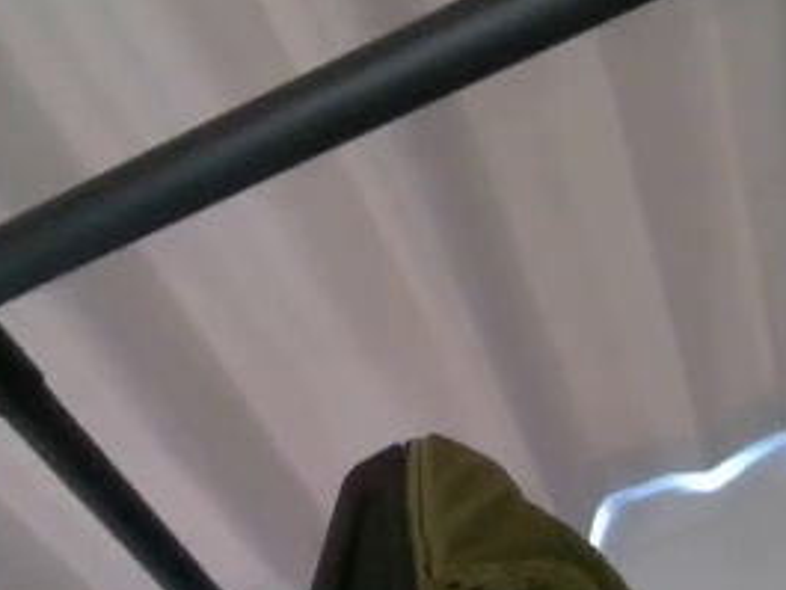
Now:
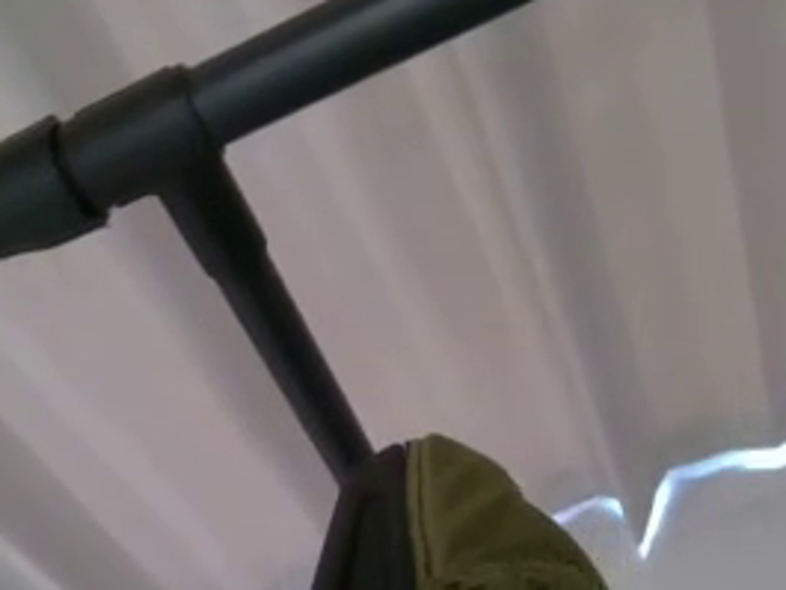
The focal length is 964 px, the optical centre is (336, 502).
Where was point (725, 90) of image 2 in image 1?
[634, 139]
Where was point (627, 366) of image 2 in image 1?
[557, 397]
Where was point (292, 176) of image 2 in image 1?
[217, 225]
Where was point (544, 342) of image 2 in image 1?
[473, 377]
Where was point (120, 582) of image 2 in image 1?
out of view
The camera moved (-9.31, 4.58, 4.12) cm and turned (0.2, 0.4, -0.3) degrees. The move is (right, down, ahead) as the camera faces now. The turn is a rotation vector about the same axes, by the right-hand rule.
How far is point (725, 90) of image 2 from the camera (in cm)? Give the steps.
Same point in image 1: (634, 139)
Lens distortion: small
Without the rotation = (634, 139) rotated by (-0.2, -0.4, 0.3) degrees = (628, 145)
Disparity in x = 628 - 725 = -97 px
Pixels from centre = 628 - 336 = 292 px
Depth = (focal length * move right - pixels from centre * move ahead) / disparity = (964 * (-9.31) - 292 * 4.12) / (-97) = (-8974.84 - 1203.04) / (-97) = -10177.88 / (-97) = 104.9 cm
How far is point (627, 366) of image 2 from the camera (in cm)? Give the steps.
Same point in image 1: (557, 397)
Lens distortion: small
Without the rotation = (557, 397) rotated by (-0.2, -0.4, 0.3) degrees = (550, 402)
Disparity in x = 550 - 627 = -77 px
Pixels from centre = 550 - 336 = 214 px
Depth = (focal length * move right - pixels from centre * move ahead) / disparity = (964 * (-9.31) - 214 * 4.12) / (-77) = (-8974.84 - 881.68) / (-77) = -9856.52 / (-77) = 128.0 cm
